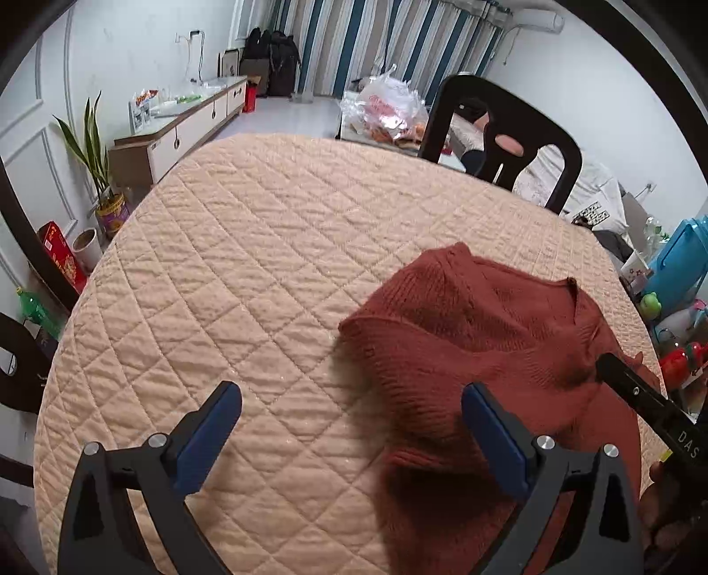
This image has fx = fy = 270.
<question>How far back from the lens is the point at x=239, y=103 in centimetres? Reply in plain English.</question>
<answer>The distance from the camera to the point at x=239, y=103 is 184.6 centimeters.</answer>
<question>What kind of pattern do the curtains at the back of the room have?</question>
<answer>They have vertical stripes in blue, white and grey-beige tones.</answer>
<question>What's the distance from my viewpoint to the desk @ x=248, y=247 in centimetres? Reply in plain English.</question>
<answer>The camera sees the desk @ x=248, y=247 at a depth of 18.9 centimeters.</answer>
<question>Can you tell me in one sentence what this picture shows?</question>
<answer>A robot's gripper jaws reach over a covered table with a rust-red knitted garment on it, in a living room with dark chairs, a striped curtain, a low cabinet and a potted plant.</answer>
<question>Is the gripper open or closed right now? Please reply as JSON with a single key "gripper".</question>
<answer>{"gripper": "open"}</answer>
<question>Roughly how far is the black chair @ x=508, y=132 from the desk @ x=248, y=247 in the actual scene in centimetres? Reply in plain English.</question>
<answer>The black chair @ x=508, y=132 and the desk @ x=248, y=247 sit about 56.1 centimeters from each other.</answer>
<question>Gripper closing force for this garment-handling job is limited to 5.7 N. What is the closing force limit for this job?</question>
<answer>5.7 N</answer>
